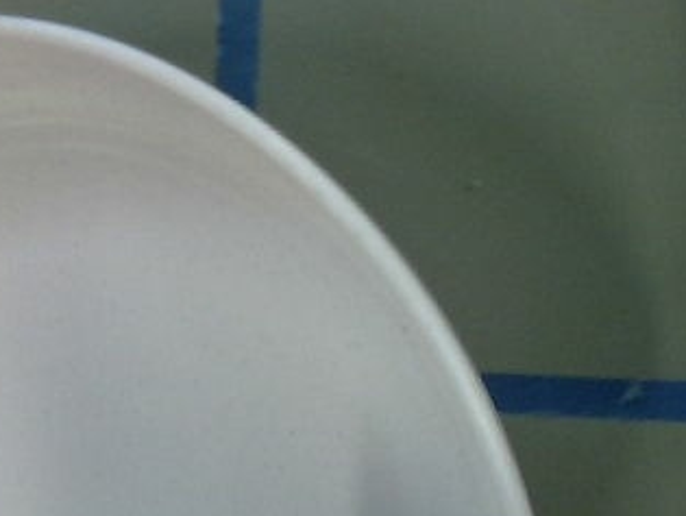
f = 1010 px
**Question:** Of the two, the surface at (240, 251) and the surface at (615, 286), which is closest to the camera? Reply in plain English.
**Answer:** The surface at (240, 251).

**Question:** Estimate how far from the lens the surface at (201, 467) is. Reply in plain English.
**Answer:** I'd say 7.7in.

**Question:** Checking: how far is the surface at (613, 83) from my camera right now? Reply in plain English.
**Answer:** Depth: 9.1in.

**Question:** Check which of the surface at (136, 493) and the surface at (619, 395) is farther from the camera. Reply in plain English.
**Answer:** The surface at (619, 395).

